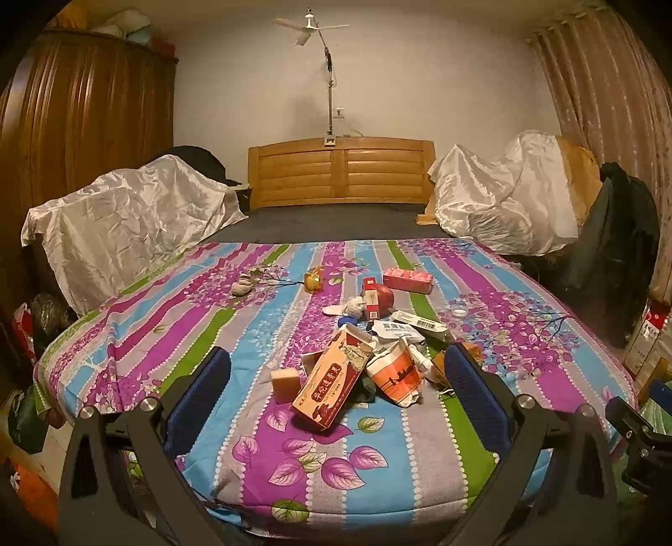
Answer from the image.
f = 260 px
How much further away from here is the pink rectangular box at x=407, y=280 than the white barcode-labelled packet at x=426, y=325?
~22.7 cm
In this picture, how far from the camera is the small tan block at x=285, y=380?
~32.9 cm
Report the depth value at the tall red-and-cream printed carton at x=333, y=380.
~31.6 cm
How much distance separates the camera from the wooden headboard at x=340, y=172?
~187.6 cm
